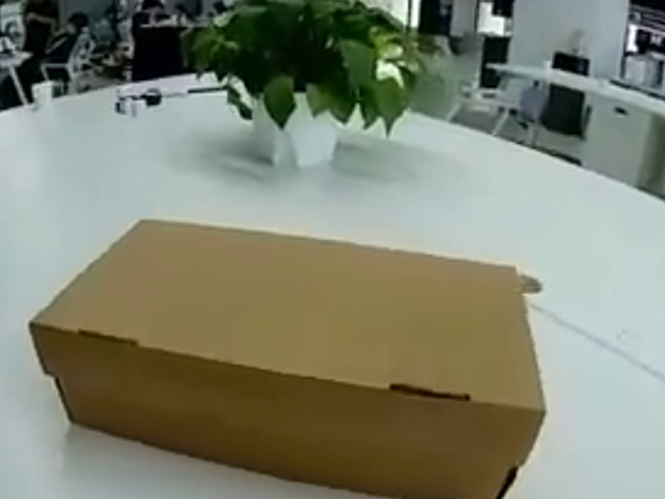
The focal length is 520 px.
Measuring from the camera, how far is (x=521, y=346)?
0.276 meters

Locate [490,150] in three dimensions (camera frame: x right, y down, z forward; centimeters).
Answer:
(32.3, -20.9, 101.7)

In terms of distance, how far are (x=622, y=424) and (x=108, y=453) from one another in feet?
1.243

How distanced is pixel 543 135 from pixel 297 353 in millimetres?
4785

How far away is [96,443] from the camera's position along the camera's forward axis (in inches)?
11.95

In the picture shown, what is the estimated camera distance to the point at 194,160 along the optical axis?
86.5 centimetres

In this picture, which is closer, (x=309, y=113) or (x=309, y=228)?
(x=309, y=228)

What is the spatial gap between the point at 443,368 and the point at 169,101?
4.342 ft

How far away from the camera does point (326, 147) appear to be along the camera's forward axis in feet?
2.793

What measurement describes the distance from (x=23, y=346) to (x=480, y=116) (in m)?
4.488

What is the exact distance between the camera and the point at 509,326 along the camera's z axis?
29.4 cm

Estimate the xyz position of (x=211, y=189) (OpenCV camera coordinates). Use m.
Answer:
(-0.175, -0.089, 0.734)

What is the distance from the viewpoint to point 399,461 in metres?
0.265

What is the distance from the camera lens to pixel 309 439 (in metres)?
0.269

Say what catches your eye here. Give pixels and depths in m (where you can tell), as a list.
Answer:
- thin cable (622, 353)
- potted green plant (316, 59): 0.717 m
- box (292, 355): 0.260 m

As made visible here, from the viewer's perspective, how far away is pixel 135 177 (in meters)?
0.784

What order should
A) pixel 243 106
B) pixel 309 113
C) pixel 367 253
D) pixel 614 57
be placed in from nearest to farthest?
pixel 367 253, pixel 309 113, pixel 243 106, pixel 614 57
